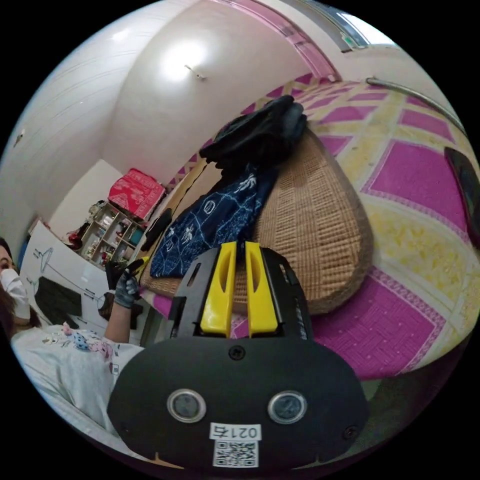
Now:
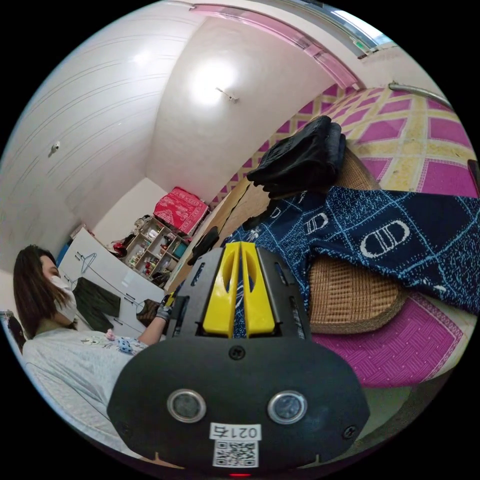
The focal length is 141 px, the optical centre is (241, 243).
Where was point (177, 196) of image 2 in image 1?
[132, 178]
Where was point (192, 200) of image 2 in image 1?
[148, 182]
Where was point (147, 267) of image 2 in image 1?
[104, 258]
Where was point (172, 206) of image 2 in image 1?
[127, 189]
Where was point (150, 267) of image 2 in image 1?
[106, 258]
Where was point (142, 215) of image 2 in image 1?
[96, 201]
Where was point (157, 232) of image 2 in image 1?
[112, 219]
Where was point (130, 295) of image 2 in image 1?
[89, 290]
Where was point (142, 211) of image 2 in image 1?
[96, 197]
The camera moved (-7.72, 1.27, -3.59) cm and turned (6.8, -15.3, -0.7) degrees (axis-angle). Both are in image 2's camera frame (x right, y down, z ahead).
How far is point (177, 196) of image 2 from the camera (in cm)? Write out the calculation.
In image 1: (132, 178)
Lens distortion: too large to triangulate
Estimated depth ≈ 288.3 cm
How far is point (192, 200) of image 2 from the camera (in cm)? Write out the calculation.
In image 1: (148, 182)
Lens distortion: too large to triangulate
Estimated depth ≈ 297.1 cm
